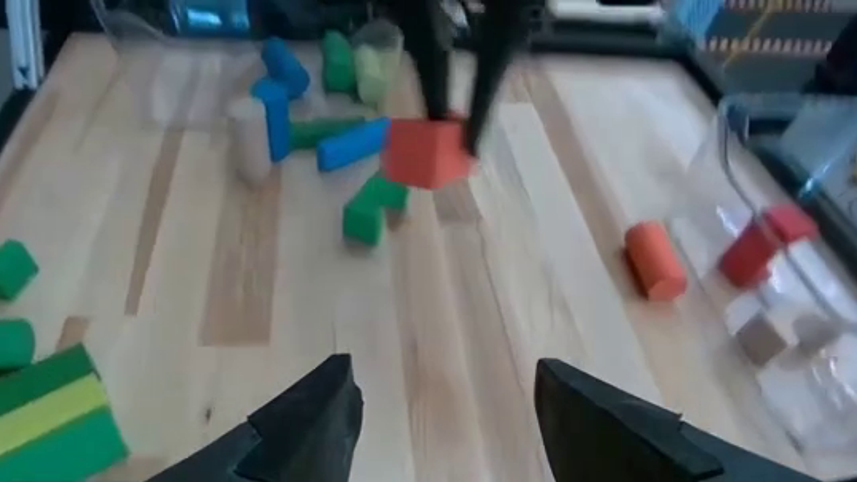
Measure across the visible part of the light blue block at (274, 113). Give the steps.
True size ≈ 6.5 cm
Endpoints: (265, 79), (287, 155)
Size in pixels = √((287 − 265)² + (155 − 79)²) = 79 px
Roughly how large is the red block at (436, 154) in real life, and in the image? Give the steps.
True size ≈ 4.0 cm
Endpoints: (383, 154), (467, 154)
Size in pixels = 467 − 383 = 84 px
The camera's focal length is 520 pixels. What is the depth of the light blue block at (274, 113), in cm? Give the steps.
Distance = focal length × true size / size in pixels = 520 × 6.5 / 79 = 42.8 cm
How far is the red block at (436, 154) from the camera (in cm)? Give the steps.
Distance = focal length × true size / size in pixels = 520 × 4.0 / 84 = 24.8 cm
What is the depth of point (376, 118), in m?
0.51
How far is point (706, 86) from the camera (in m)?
0.61
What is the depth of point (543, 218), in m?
0.45
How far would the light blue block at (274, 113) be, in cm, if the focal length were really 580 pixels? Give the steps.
Distance = focal length × true size / size in pixels = 580 × 6.5 / 79 = 47.7 cm
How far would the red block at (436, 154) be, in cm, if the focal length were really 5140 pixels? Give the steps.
Distance = focal length × true size / size in pixels = 5140 × 4.0 / 84 = 244.8 cm
